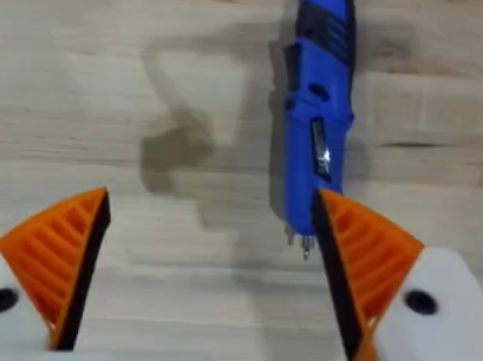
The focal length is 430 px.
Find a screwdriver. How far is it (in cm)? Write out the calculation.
Position in the image: (317, 115)
Endpoints: (286, 122), (351, 122)
Apparent size = 351 - 286 = 65 px
Physical size ≈ 5.1 cm
Distance from the camera = focal length * physical size / apparent size = 430 * 5.1 / 65 = 33.7 cm
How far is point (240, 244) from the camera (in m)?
0.393
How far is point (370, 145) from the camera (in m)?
0.379
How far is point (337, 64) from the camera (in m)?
0.327
